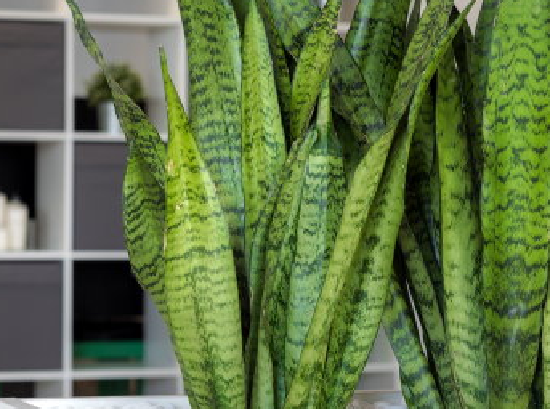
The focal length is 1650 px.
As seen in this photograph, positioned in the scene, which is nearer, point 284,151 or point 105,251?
point 284,151

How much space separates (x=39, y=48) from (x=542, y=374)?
3.45m

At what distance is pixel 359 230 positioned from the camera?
1.19m

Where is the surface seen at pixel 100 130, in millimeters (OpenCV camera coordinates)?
(-525, -223, 5032)

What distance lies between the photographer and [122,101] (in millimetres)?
1259

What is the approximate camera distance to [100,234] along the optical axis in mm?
4681

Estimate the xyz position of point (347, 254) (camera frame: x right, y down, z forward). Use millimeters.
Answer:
(52, 36, 1199)

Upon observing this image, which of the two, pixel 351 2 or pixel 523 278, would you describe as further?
pixel 351 2

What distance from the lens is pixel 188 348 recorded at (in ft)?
4.11

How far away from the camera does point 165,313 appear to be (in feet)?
4.21

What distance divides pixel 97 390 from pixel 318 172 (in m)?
4.85

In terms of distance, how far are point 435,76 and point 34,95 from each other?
11.2 feet

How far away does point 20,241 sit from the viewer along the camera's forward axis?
185 inches

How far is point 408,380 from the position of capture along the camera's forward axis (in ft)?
4.44

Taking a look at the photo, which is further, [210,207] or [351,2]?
[351,2]

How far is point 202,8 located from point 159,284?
22 cm

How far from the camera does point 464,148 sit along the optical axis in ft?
4.25

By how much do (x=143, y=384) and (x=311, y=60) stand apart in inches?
159

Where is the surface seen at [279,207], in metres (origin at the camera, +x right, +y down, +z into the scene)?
(0.00, 0.00, 1.25)

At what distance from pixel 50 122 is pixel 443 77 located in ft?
11.3

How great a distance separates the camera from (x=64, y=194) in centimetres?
465
